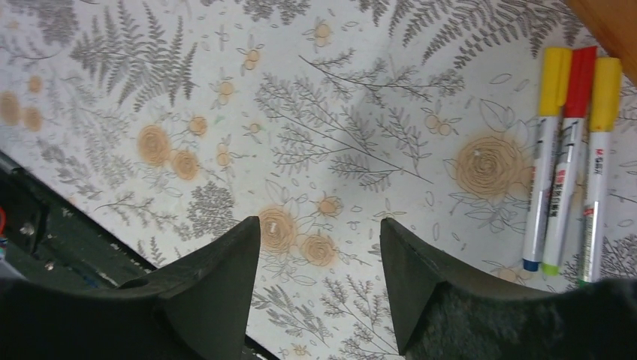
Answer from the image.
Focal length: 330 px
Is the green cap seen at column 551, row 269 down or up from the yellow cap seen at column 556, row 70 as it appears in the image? down
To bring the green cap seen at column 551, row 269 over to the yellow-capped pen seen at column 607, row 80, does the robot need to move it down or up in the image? up
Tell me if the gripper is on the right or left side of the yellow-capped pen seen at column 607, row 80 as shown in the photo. left
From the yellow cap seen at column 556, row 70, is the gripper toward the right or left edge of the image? left
